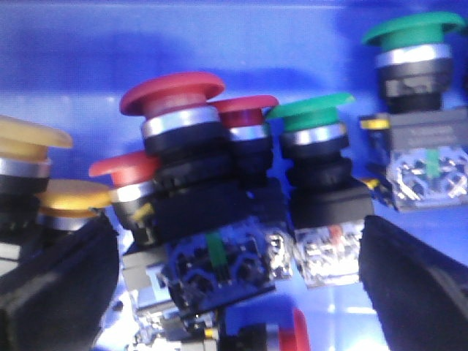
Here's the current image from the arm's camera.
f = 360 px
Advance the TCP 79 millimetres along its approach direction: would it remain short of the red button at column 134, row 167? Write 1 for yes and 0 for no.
0
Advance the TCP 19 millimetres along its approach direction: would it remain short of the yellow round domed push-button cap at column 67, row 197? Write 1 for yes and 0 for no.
1
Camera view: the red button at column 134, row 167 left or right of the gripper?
Pretty sure it's left.
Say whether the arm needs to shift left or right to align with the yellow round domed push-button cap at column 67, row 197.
My answer: left.
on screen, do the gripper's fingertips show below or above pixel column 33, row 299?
In the 2D image, the gripper's fingertips are above pixel column 33, row 299.
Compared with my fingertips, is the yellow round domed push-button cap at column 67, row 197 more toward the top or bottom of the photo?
The yellow round domed push-button cap at column 67, row 197 is closer to the top edge than the fingertips.
